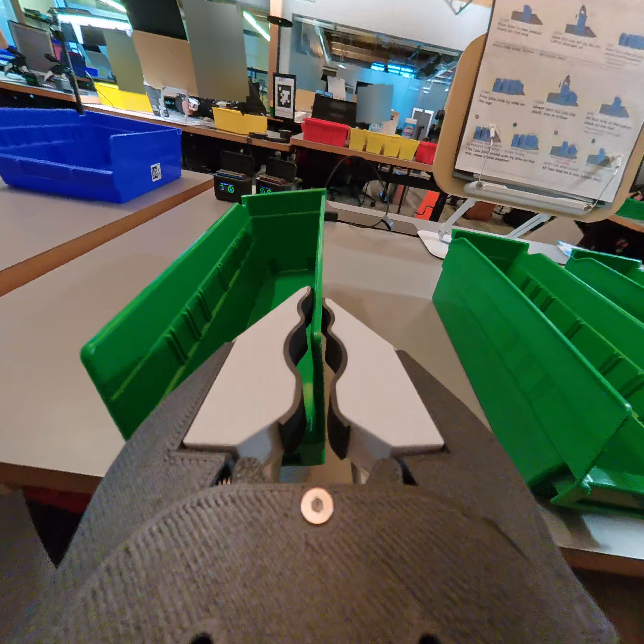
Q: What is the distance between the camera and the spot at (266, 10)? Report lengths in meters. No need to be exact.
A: 4.80
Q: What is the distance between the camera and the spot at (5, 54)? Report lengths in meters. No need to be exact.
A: 1.83
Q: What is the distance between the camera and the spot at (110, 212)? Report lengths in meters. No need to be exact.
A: 0.44
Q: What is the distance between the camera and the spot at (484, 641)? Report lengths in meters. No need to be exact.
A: 0.04
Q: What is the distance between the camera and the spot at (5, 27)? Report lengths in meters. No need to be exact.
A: 4.09
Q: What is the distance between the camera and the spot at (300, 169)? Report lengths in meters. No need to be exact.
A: 2.04
